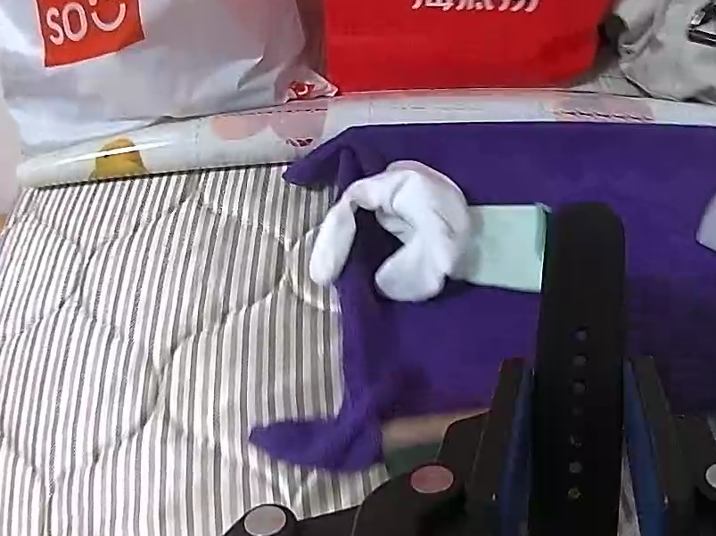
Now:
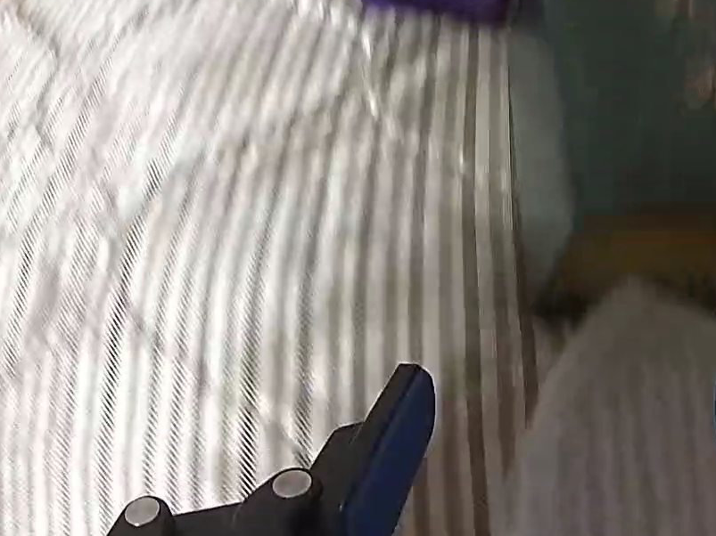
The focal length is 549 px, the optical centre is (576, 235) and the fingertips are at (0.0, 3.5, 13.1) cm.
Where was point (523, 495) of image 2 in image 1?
out of view
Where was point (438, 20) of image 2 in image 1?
[334, 470]
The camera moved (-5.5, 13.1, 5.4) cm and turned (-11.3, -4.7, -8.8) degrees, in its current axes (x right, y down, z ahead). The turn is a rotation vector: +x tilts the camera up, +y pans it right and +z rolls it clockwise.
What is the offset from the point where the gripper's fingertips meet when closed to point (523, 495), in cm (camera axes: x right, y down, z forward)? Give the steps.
Same point in image 1: out of view, so can't triangulate
Depth ≈ 13.7 cm
Right of the camera ≈ -1.4 cm
Down from the camera ≈ 7.1 cm
Offset = (right, down, depth) − fingertips = (-1.4, 7.1, 13.7) − (0.0, 3.5, 13.1) = (-1.4, 3.6, 0.6) cm
Would the fingertips close on that exact spot? no
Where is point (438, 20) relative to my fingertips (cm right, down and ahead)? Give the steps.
Same point in image 1: (334, 470)
Lens distortion: too large to triangulate
Depth ≈ 20.7 cm
Right of the camera ≈ -5.7 cm
Down from the camera ≈ -8.8 cm
Offset = (right, down, depth) − fingertips = (-5.7, -8.8, 20.7) − (0.0, 3.5, 13.1) = (-5.7, -12.3, 7.6) cm
Would the fingertips close on that exact spot? no
